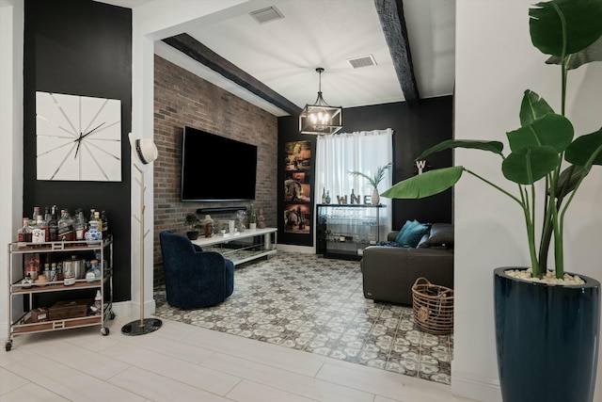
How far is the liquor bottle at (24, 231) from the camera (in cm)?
241.2
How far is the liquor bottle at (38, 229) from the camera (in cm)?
241.6
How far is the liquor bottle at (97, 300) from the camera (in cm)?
260.4
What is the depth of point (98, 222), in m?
2.590
